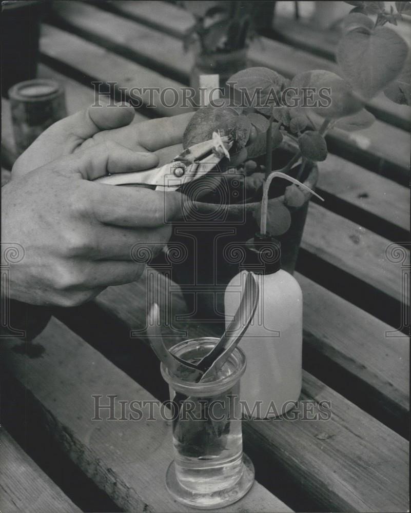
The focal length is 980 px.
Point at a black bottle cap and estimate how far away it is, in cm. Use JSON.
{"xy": [262, 254], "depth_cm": 85.0}
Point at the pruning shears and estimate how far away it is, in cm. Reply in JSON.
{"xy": [177, 166], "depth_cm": 84.7}
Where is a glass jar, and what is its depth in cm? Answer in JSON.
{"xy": [207, 432], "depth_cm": 82.2}
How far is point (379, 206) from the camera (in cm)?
115.1
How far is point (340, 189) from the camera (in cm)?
118.8
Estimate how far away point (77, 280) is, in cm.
86.3
